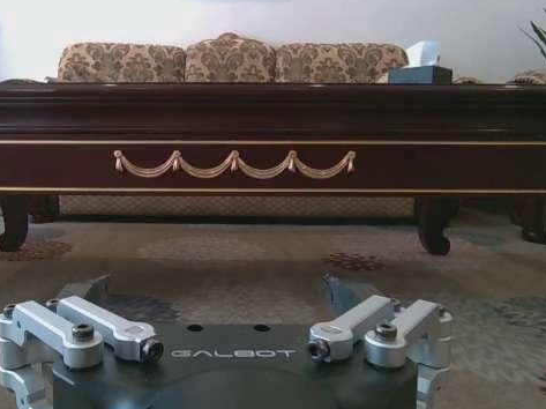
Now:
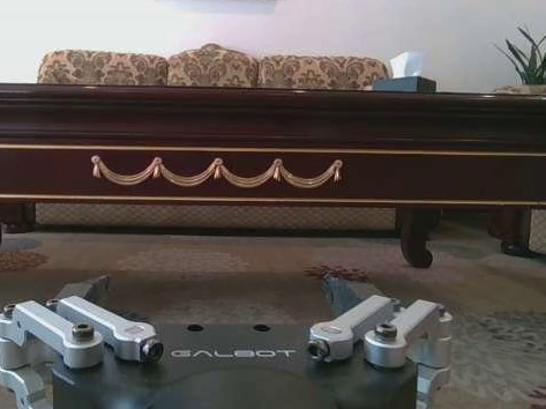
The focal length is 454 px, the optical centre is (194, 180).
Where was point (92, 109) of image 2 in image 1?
[114, 105]
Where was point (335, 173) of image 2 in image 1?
[348, 164]
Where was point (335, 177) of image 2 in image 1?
[348, 168]
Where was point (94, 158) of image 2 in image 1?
[116, 153]
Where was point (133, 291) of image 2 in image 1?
[154, 278]
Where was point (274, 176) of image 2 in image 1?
[289, 167]
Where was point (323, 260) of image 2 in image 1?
[341, 248]
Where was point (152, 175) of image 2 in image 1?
[172, 167]
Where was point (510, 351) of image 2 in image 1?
[524, 336]
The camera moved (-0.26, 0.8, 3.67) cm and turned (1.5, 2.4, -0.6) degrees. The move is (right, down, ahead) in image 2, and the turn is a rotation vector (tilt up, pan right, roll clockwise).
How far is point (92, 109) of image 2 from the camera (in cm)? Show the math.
Match in image 1: (114, 105)
Lens distortion: small
With the camera's turn undone = (114, 105) rotated by (-1.5, -2.4, 0.6) degrees = (95, 116)
Disparity in y = 116 − 109 = 7 px, too small to triangulate
Estimated depth ≈ 79.5 cm
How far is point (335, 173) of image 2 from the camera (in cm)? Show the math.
Match in image 1: (348, 164)
Lens distortion: small
With the camera's turn undone = (348, 164) rotated by (-1.5, -2.4, 0.6) degrees = (327, 178)
Disparity in x = 327 − 335 = -8 px, too small to triangulate
Estimated depth ≈ 82.7 cm
